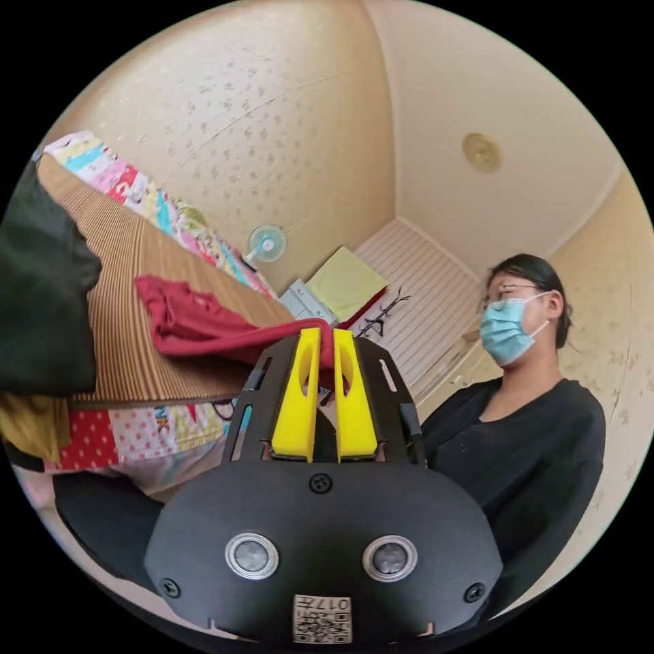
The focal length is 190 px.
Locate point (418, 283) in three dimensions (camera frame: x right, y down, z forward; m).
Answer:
(1.471, -0.827, 2.911)

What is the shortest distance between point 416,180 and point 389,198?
63.4cm

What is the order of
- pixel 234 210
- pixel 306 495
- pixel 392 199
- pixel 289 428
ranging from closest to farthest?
pixel 306 495
pixel 289 428
pixel 234 210
pixel 392 199

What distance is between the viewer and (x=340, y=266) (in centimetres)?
290.7

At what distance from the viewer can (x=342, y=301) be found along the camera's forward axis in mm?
2820

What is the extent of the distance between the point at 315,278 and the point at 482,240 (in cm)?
263.5

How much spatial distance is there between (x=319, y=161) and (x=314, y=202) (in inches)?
20.52

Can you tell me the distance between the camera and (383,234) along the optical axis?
124.71 inches

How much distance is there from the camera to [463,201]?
1.839 meters

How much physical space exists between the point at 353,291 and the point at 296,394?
2837 millimetres

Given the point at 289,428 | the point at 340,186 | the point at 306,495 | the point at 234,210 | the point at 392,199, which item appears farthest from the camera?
the point at 392,199

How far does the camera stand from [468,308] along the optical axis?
2.672 metres

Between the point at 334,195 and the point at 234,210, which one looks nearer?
the point at 234,210

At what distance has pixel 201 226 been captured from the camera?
113.6 cm

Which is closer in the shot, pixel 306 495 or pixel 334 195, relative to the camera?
pixel 306 495

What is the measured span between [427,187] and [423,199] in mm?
271

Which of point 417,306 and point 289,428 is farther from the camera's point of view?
point 417,306

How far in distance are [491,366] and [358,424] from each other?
160.5 centimetres

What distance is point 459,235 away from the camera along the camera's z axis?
7.738 feet

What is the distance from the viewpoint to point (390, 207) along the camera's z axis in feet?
9.533

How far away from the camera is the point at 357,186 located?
2164 millimetres

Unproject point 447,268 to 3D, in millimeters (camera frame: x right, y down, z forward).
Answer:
(2051, -1138, 2845)

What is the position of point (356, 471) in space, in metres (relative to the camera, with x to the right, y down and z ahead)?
(0.008, 0.041, 0.048)
